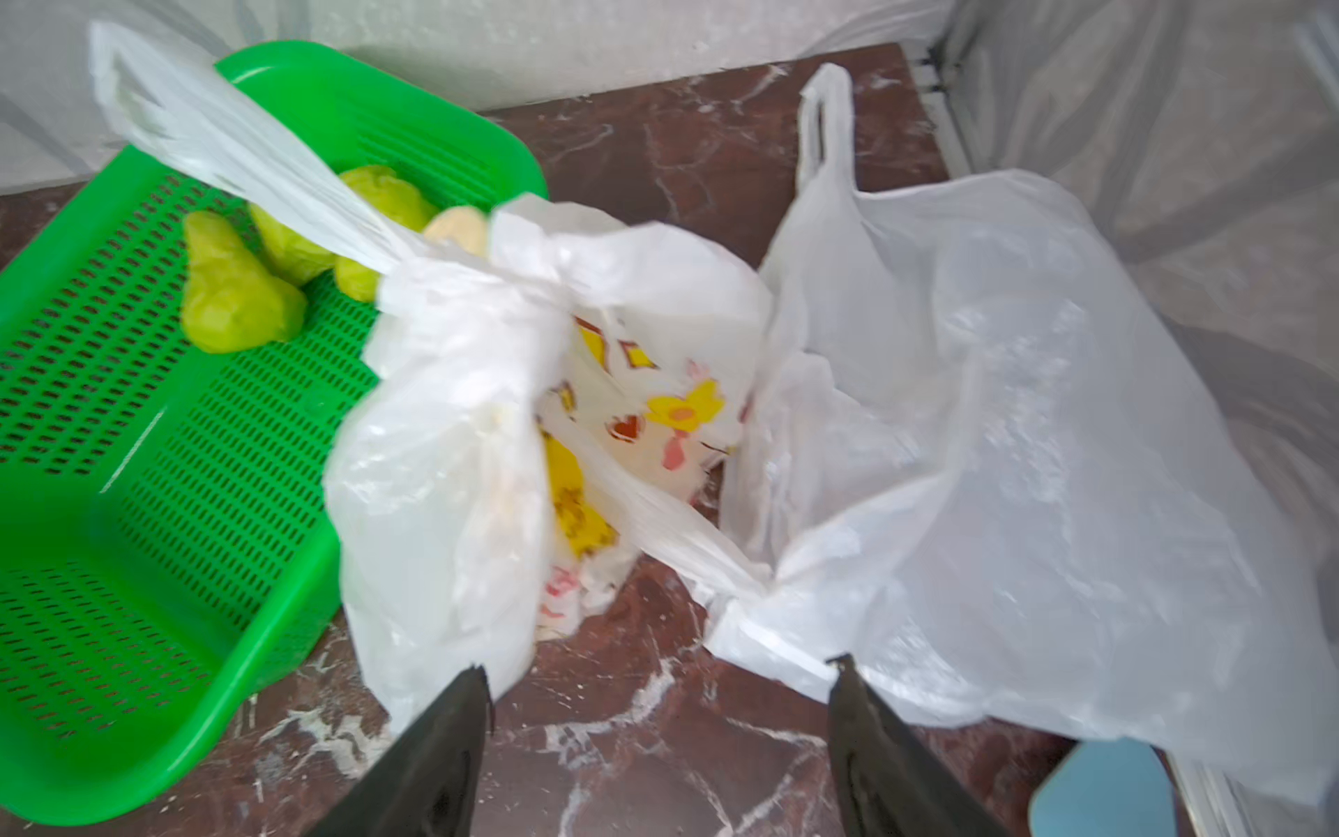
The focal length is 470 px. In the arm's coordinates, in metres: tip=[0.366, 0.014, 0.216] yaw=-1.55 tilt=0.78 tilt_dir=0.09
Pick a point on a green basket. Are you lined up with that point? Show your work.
Green basket: at (169, 559)
Going straight down, the gripper lands at: (679, 618)
Offset right in the image ≈ -0.345 m
Offset up in the image ≈ 0.031 m
Image right, in the arm's axes = (cos(yaw), sin(yaw)) = (cos(-1.55), sin(-1.55)) = (0.021, -1.000)
Image up, in the arm's axes = (-sin(yaw), cos(yaw)) = (1.000, 0.021)
Move = offset right * image right + offset up * image up = -0.345 * (0.021, -1.000) + 0.031 * (1.000, 0.021) = (0.024, 0.346) m
Target = tip + move = (0.366, 0.014) + (0.024, 0.346) = (0.390, 0.360) m
Distance to move = sqrt(0.024^2 + 0.346^2) = 0.347 m
Lined up (within 0.02 m)? 0.347 >= 0.02, so no
